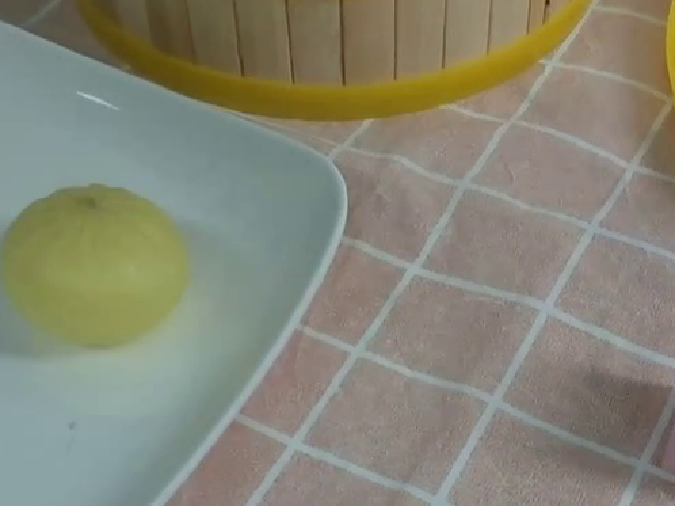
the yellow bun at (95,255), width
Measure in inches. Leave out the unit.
2

